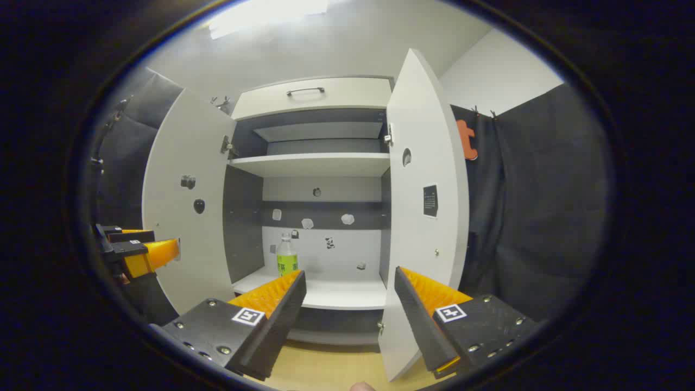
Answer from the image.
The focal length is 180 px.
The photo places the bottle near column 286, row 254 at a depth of 51 cm.
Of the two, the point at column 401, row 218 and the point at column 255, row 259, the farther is the point at column 255, row 259.
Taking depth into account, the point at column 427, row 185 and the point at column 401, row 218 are 13 cm apart.
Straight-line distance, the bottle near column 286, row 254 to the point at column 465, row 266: 92 cm.
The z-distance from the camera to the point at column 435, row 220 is 18 cm.
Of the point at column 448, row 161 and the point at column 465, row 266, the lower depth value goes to the point at column 448, row 161.
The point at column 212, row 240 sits 35 cm from the camera.
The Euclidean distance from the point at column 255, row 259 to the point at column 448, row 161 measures 72 cm.
